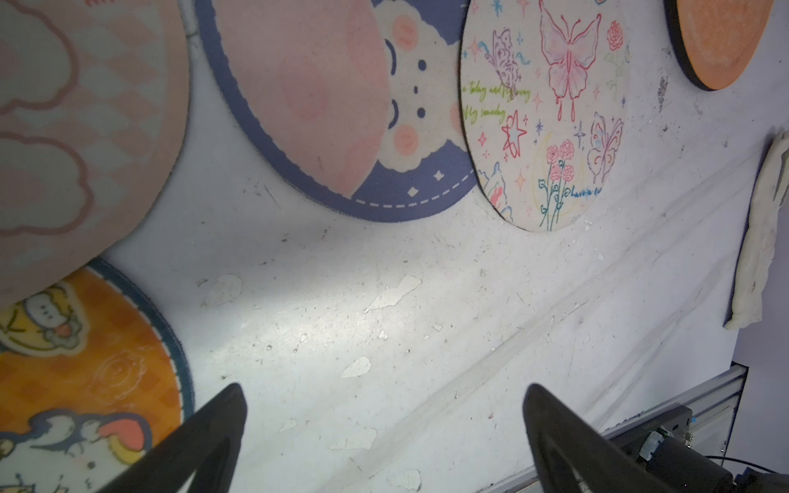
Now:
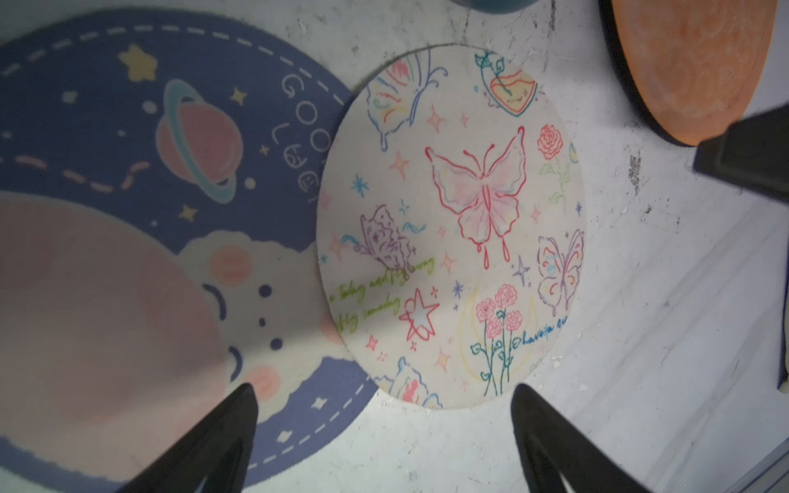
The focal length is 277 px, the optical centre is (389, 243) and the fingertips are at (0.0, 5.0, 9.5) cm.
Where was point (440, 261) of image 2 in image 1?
[533, 96]
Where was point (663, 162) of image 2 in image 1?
[681, 94]
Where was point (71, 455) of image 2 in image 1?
[282, 136]
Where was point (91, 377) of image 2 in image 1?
[305, 79]
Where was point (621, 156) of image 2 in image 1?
[655, 74]
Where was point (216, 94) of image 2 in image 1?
out of view
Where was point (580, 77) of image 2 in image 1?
out of view
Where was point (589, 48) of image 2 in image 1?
out of view
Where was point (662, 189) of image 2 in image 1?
[677, 116]
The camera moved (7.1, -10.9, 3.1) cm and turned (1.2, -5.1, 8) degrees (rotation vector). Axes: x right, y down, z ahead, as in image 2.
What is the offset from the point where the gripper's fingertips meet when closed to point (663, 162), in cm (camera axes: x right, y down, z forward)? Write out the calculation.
Same point in image 1: (681, 94)
Lens distortion: small
Without the rotation = (681, 94) rotated by (-1.2, 5.1, -8) degrees = (707, 42)
Disparity in y = 42 − 162 = -120 px
Pixels from centre = 42 − 243 = -201 px
Depth = (focal length × move down − pixels from centre × move ahead) ÷ disparity = (277 × (-10.9) − (-201) × 3.1) ÷ (-120) = (-3019.3 − (-623.1)) ÷ (-120) = -2396.2 ÷ (-120) = 20.0 cm
Right of the camera ≈ 19.9 cm
Down from the camera ≈ -5.4 cm
Offset = (right, down, depth) − fingertips = (19.9, -5.4, 20.0) − (0.0, 5.0, 9.5) = (19.9, -10.4, 10.5) cm
Would the fingertips close on that exact spot? no
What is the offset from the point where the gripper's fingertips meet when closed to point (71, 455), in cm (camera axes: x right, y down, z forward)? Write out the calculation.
Same point in image 1: (282, 136)
Lens distortion: small
Without the rotation = (282, 136) rotated by (-1.2, 5.1, -8) degrees = (297, 159)
Disparity in y = 159 − 455 = -296 px
Pixels from centre = 159 − 243 = -84 px
Depth = (focal length × move down − pixels from centre × move ahead) ÷ disparity = (277 × (-10.9) − (-84) × 3.1) ÷ (-296) = (-3019.3 − (-260.4)) ÷ (-296) = -2758.9 ÷ (-296) = 9.3 cm
Right of the camera ≈ -10.8 cm
Down from the camera ≈ 6.8 cm
Offset = (right, down, depth) − fingertips = (-10.8, 6.8, 9.3) − (0.0, 5.0, 9.5) = (-10.8, 1.8, -0.2) cm
Would the fingertips close on that exact spot? no
